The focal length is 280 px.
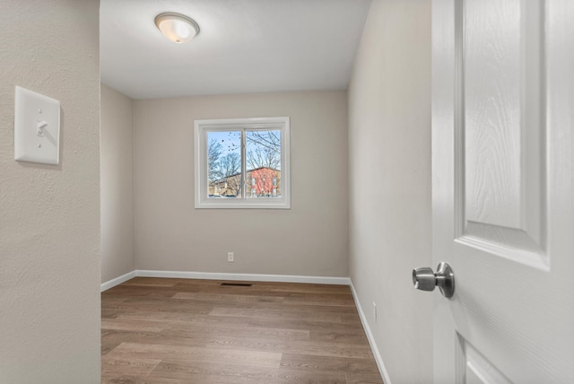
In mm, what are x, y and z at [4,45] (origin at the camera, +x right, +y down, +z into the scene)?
(-490, -255, 492)

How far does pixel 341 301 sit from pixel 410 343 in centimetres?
182

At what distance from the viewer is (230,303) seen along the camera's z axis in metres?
2.87

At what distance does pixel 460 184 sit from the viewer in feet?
1.77

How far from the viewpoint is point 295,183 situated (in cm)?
360

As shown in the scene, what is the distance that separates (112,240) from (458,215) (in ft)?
12.6

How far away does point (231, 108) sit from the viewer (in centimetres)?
368

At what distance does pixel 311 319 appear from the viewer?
2.48m

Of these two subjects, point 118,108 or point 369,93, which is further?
point 118,108

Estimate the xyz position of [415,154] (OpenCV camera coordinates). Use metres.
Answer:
(0.50, -0.15, 1.11)

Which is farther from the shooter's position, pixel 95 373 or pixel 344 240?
pixel 344 240

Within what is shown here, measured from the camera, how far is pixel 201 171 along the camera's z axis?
379 cm

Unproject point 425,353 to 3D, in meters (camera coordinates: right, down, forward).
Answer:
(0.50, 0.58, 1.02)

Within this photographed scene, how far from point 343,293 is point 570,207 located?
3.08 meters

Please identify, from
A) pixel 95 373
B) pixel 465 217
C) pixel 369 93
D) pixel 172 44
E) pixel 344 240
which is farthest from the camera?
pixel 344 240

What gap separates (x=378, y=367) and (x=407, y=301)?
2.80 ft

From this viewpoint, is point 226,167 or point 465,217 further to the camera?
point 226,167

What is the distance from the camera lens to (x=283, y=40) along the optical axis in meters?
2.38

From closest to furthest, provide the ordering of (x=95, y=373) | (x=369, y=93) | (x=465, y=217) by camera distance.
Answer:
(x=465, y=217), (x=95, y=373), (x=369, y=93)

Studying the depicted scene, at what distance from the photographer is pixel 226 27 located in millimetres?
2176

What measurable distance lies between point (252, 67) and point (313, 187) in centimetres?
156

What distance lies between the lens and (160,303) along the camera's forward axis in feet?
9.46

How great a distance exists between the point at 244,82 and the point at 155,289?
262 cm
